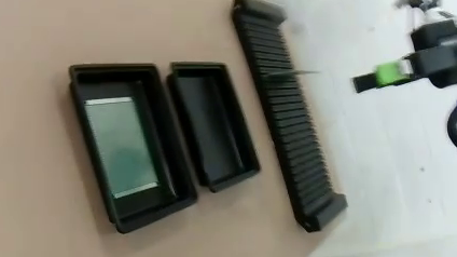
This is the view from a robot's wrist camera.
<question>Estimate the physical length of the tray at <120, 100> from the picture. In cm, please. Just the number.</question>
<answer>18.9</answer>
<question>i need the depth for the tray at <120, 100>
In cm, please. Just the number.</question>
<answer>47.6</answer>
